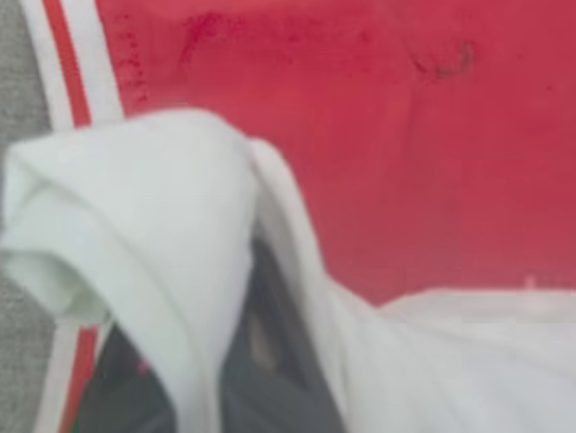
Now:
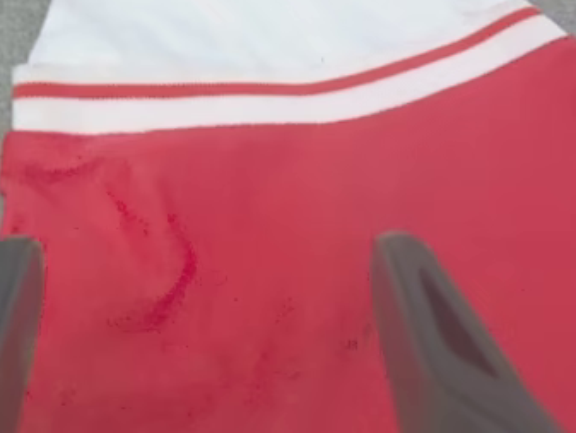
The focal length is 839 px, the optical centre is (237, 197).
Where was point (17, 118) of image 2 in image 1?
moved
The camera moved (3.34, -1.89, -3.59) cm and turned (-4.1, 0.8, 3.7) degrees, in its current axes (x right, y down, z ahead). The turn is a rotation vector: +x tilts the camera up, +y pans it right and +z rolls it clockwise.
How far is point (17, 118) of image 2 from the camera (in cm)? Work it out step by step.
In image 1: it moved, so can't triangulate
Depth by eye ~ 21.7 cm
